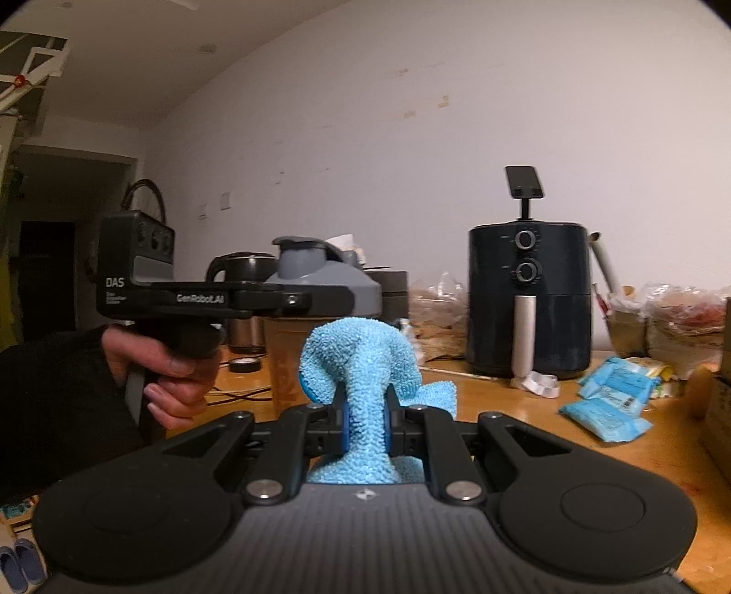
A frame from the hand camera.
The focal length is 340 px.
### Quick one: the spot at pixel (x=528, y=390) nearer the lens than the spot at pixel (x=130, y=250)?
no

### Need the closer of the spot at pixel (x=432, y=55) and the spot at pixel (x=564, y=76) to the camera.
spot at pixel (x=564, y=76)

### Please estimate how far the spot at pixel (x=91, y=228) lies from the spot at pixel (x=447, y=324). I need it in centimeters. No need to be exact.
421

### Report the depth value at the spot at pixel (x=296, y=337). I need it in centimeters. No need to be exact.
23

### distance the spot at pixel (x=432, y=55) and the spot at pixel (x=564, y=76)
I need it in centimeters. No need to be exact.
52

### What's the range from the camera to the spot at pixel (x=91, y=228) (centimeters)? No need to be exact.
303

